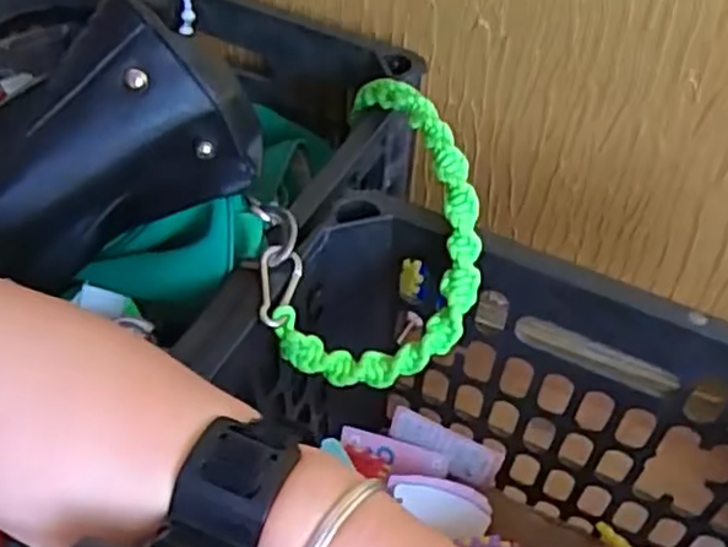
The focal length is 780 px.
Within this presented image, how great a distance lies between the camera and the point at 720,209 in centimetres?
56.5

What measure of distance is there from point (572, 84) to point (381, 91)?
0.148 m

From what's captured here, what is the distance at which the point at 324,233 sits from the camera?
0.439 metres

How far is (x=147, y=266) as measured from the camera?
0.439 m

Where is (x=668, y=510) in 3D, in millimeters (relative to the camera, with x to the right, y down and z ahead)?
(200, 156, 513)

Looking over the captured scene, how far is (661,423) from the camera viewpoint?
0.459 m

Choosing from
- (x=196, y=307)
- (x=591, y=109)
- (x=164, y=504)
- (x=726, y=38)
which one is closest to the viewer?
(x=164, y=504)

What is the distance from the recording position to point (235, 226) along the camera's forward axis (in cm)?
42.4

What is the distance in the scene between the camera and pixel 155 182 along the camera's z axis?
418mm

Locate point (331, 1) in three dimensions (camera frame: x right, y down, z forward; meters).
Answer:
(-0.025, -0.208, 0.598)

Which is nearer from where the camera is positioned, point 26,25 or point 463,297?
point 463,297

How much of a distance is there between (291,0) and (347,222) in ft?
0.839

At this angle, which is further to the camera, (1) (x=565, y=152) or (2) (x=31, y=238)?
(1) (x=565, y=152)

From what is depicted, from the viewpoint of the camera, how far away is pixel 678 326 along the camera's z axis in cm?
40.3

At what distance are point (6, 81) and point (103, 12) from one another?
0.904ft

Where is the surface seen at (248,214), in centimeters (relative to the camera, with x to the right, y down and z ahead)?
(-6.3, -3.2, 42.3)

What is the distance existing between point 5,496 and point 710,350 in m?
0.337

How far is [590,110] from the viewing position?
0.554 m

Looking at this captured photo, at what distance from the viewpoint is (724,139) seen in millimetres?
525

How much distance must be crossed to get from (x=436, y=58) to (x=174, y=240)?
260mm

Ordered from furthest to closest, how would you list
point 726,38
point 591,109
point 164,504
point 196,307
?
point 591,109 → point 726,38 → point 196,307 → point 164,504

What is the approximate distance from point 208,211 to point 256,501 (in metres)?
0.199

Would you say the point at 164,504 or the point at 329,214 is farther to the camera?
the point at 329,214
